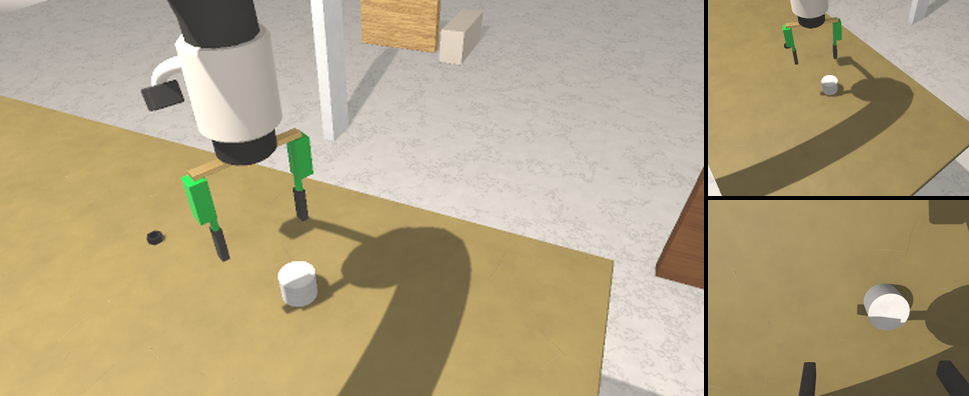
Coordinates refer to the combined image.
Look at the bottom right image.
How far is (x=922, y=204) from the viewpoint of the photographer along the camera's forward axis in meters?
0.223

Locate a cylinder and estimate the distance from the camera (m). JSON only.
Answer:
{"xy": [886, 307], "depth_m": 0.228}

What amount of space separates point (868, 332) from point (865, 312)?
31 millimetres

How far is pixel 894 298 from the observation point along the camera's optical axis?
22.4 centimetres

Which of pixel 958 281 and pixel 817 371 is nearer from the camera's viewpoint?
pixel 958 281

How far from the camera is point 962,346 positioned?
292mm

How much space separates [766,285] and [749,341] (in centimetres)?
8.6

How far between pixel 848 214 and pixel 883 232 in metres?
0.044

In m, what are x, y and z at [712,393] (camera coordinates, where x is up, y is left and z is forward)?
(-0.146, 0.193, 0.309)

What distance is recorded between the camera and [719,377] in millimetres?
298

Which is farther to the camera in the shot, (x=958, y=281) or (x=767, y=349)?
(x=767, y=349)

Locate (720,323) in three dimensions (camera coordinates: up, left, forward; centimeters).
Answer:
(-3.3, 15.5, 26.5)

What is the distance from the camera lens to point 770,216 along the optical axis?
0.220 m

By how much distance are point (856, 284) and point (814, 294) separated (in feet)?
0.171

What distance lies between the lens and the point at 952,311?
27.1 centimetres

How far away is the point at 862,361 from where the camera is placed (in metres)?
0.296

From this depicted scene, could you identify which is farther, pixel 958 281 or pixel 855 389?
pixel 855 389

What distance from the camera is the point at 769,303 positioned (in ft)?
0.844
